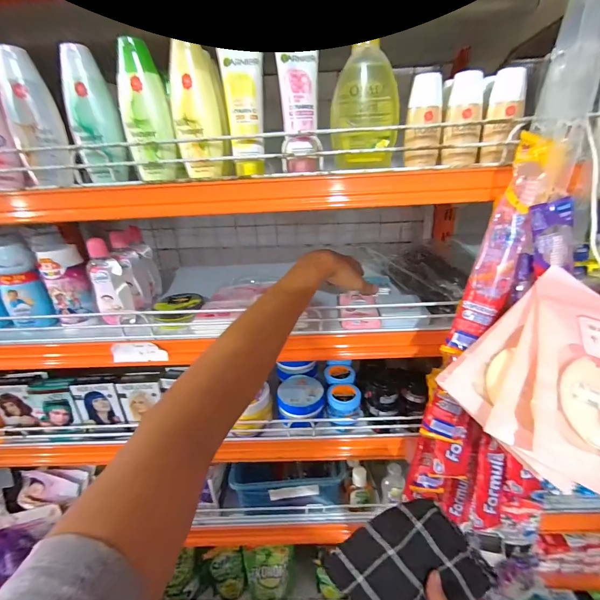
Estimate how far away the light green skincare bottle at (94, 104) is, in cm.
33.3
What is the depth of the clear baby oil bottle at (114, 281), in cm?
44.7
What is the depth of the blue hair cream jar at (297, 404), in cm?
51.6
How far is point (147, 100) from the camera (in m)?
0.310
